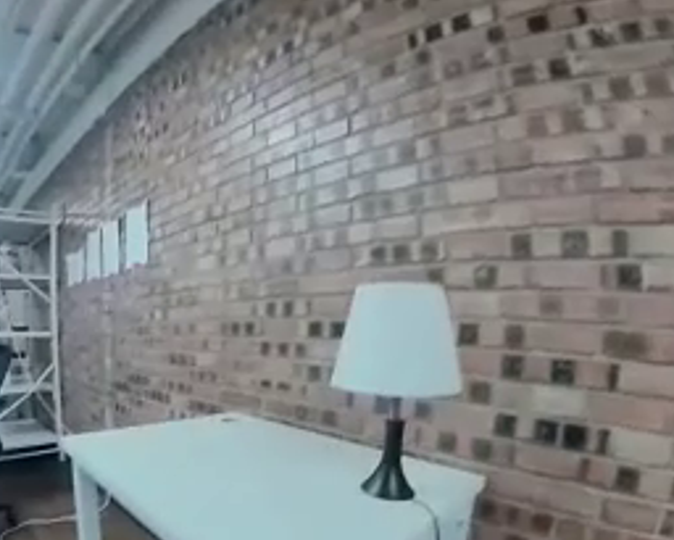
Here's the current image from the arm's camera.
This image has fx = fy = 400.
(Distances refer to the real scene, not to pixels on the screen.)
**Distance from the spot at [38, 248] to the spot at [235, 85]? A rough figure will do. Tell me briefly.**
It's about 242 centimetres.

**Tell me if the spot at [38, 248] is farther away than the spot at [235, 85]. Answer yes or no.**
yes

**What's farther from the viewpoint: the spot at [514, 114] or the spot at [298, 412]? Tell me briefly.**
The spot at [298, 412] is further.

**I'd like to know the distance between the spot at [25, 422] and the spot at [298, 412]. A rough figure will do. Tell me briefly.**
288 centimetres

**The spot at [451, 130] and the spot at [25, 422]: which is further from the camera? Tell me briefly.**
The spot at [25, 422], I'd say.

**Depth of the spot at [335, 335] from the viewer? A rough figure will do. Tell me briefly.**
It's 106 centimetres away.

